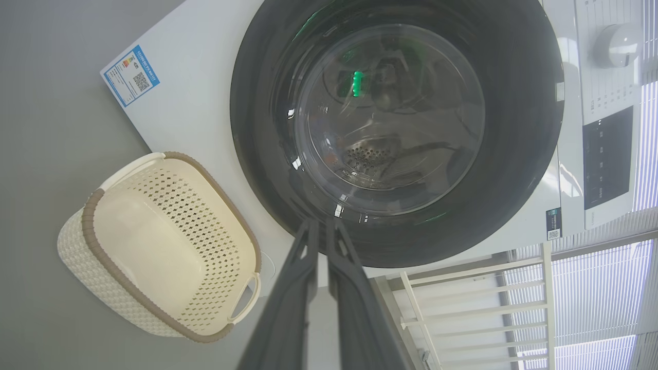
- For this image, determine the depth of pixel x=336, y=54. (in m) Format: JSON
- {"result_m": 0.387}
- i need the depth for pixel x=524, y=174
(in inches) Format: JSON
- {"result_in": 14.4}
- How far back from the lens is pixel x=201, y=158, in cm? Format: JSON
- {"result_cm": 48.1}
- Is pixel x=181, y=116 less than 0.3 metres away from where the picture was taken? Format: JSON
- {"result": false}
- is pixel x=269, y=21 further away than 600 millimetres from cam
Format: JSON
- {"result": false}
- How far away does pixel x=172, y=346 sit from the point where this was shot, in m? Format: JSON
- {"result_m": 0.445}
